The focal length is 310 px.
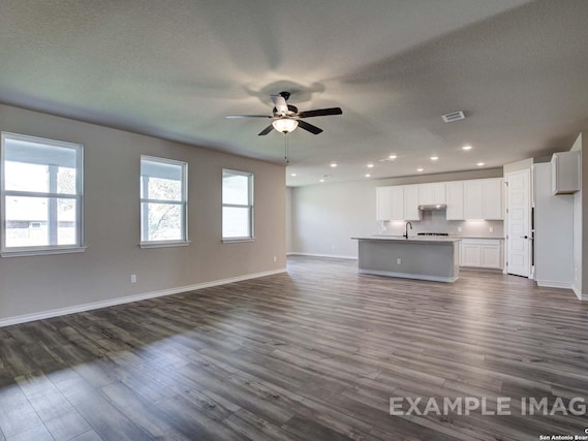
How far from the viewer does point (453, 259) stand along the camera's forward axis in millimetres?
6429

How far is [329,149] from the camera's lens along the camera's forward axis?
6164mm

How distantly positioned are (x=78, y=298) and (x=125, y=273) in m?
0.71

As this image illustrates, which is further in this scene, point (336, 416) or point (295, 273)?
point (295, 273)

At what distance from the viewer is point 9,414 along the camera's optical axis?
6.85 feet

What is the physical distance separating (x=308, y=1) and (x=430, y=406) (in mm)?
2790

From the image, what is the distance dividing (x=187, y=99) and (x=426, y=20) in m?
2.65

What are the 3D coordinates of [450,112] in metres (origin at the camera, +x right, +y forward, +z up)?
(2.02, 4.05, 1.40)

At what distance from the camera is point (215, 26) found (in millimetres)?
2314

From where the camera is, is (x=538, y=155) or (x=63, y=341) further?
(x=538, y=155)

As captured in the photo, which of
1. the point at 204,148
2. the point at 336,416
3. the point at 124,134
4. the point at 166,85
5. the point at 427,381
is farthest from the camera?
the point at 204,148

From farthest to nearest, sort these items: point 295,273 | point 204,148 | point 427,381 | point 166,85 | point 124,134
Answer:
point 295,273
point 204,148
point 124,134
point 166,85
point 427,381

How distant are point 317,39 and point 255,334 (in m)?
2.95

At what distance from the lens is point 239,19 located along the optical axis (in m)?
2.24

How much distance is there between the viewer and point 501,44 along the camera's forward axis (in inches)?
99.0

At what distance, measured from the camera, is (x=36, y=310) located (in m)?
4.13

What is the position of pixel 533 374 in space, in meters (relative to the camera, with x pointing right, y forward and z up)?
(1.94, 2.52, -1.24)

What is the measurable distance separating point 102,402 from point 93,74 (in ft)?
9.51

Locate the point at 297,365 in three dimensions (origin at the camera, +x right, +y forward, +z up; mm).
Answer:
(29, 2734, -1257)

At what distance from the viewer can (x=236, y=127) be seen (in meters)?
4.77

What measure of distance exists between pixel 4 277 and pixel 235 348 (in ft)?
10.2

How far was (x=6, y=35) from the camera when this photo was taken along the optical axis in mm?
2453

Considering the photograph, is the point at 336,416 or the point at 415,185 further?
the point at 415,185
